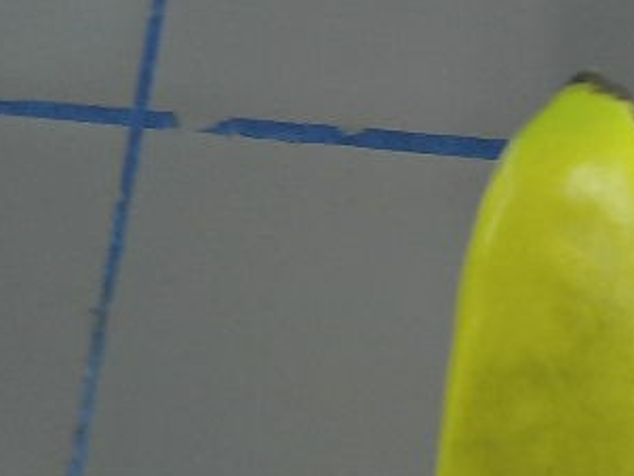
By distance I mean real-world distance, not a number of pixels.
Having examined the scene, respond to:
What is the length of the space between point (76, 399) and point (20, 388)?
0.041 metres

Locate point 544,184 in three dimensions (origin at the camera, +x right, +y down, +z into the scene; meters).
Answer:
(0.034, -0.008, 0.142)

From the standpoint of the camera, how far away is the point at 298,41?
522mm

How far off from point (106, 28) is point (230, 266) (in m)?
0.165

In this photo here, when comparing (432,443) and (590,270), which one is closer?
(590,270)

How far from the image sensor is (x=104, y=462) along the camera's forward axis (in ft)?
1.764

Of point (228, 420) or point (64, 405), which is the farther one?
point (64, 405)

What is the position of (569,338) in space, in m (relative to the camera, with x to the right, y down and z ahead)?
(0.035, 0.014, 0.133)

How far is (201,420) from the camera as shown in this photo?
1.685 ft

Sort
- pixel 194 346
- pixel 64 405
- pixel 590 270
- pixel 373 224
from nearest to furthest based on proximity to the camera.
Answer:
pixel 590 270
pixel 373 224
pixel 194 346
pixel 64 405

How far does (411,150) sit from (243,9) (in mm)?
131

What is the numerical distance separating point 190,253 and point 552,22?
22.3 centimetres

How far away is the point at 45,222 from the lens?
0.582 metres

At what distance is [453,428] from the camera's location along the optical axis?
5.49 inches

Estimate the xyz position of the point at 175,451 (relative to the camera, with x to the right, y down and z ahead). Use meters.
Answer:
(-0.073, 0.112, 0.518)

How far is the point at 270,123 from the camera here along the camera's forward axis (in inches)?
20.54

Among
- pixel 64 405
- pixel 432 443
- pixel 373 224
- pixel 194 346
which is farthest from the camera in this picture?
pixel 64 405

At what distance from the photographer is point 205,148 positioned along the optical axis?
0.538 metres

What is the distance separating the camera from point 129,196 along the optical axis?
557mm

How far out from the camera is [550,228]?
0.456ft

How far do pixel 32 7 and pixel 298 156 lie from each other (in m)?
0.209

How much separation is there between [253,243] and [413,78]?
11.8 cm
